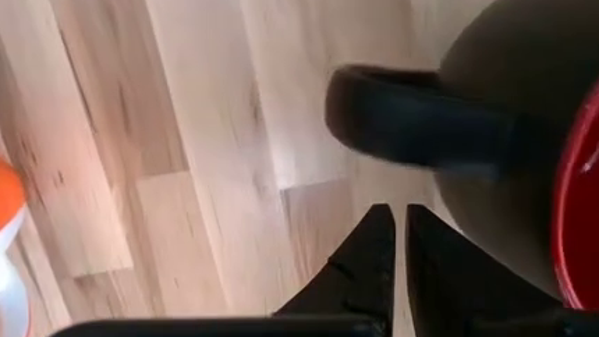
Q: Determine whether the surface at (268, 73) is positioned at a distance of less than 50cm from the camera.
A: Yes.
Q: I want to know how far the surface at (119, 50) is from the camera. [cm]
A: 23.0cm.
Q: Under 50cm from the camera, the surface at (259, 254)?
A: Yes.
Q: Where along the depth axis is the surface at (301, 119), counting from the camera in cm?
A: 23.5cm.
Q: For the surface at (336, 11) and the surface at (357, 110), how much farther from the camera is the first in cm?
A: 11.7cm.
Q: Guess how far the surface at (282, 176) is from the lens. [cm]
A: 24.6cm.
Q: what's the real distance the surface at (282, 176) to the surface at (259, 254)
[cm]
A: 4.8cm.
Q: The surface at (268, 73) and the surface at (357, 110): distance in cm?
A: 13.6cm.
